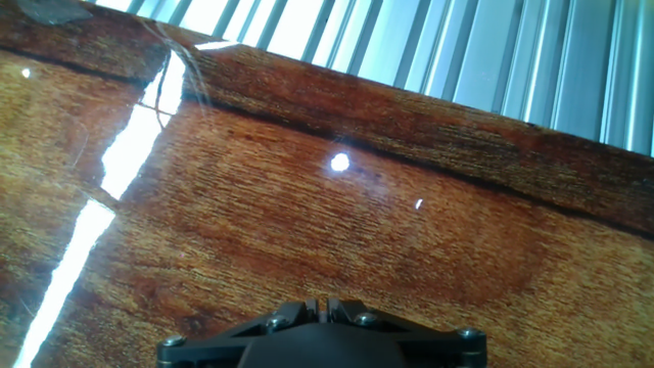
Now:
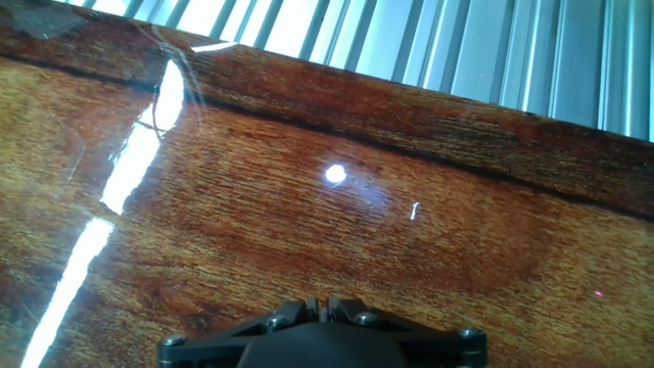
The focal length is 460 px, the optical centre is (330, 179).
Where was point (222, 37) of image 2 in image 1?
[225, 36]
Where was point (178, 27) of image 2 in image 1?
[181, 24]
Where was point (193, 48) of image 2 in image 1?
[196, 46]
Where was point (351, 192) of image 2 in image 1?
[348, 199]
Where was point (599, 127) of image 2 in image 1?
[601, 140]
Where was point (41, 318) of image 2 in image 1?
[36, 314]
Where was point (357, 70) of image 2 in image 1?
[359, 74]
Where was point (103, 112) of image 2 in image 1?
[104, 110]
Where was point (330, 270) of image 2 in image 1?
[324, 276]
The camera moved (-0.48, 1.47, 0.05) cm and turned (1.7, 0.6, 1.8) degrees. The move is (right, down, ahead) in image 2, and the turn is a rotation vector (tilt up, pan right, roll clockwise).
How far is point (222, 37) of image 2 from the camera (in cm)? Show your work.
Match in image 1: (225, 36)
Lens distortion: small
Without the rotation = (225, 36) rotated by (-1.7, -0.6, -1.8) degrees = (217, 54)
Parallax in y = 54 − 37 = 17 px
Pixels from centre = 54 − 179 = -125 px
Depth = (focal length × move down − pixels from centre × move ahead) ÷ parallax = (460 × 1.47 − (-125) × 0.05) ÷ 17 = (676.2 − (-6.25)) ÷ 17 = 682.45 ÷ 17 = 40.1 cm
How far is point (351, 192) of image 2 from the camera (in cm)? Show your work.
Match in image 1: (348, 199)
Lens distortion: small
Without the rotation = (348, 199) rotated by (-1.7, -0.6, -1.8) degrees = (344, 212)
Parallax in y = 212 − 192 = 20 px
Pixels from centre = 212 − 179 = 33 px
Depth = (focal length × move down − pixels from centre × move ahead) ÷ parallax = (460 × 1.47 − 33 × 0.05) ÷ 20 = (676.2 − 1.65) ÷ 20 = 674.55 ÷ 20 = 33.7 cm
